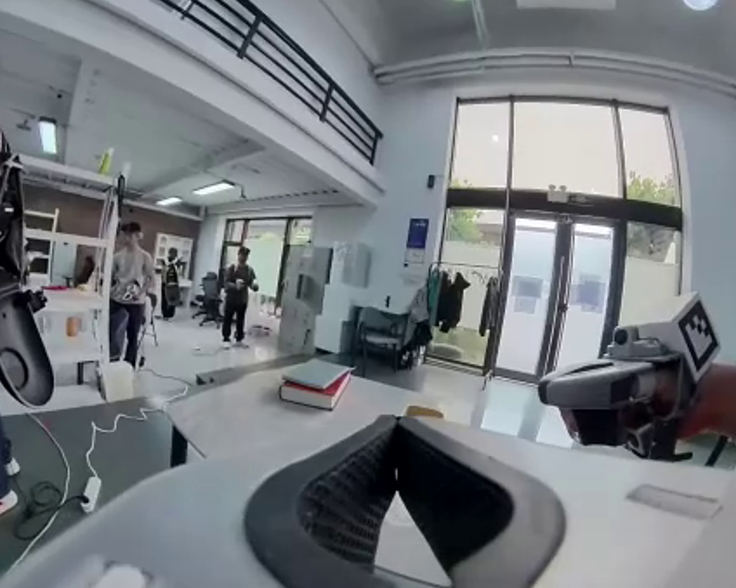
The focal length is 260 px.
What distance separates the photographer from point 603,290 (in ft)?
8.767

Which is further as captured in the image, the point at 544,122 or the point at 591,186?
the point at 544,122

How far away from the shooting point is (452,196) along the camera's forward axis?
3701mm

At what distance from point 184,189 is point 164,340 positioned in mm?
2735

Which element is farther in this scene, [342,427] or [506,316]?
[506,316]

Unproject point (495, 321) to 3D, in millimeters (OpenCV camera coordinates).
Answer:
(1693, 378, 3245)

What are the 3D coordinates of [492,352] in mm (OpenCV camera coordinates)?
(1703, 827, 3343)

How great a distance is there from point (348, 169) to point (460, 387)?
10.198 ft

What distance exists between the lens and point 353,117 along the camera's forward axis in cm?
345.5

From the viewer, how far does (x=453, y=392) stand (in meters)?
2.738

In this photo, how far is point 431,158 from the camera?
11.958ft

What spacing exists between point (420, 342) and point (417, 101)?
12.922 ft

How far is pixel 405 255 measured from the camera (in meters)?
3.807

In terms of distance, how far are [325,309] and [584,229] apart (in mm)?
3841

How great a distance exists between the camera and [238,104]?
72.59 inches

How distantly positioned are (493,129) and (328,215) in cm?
311.4

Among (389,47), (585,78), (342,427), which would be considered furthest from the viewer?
(389,47)

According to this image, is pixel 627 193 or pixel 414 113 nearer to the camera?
pixel 627 193

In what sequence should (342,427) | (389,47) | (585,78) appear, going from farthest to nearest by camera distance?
1. (389,47)
2. (585,78)
3. (342,427)

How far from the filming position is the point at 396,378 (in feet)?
10.020

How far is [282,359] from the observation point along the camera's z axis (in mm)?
3688

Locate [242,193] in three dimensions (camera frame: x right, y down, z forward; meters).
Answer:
(-2.063, -1.622, 3.934)

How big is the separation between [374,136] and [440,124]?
1.095m
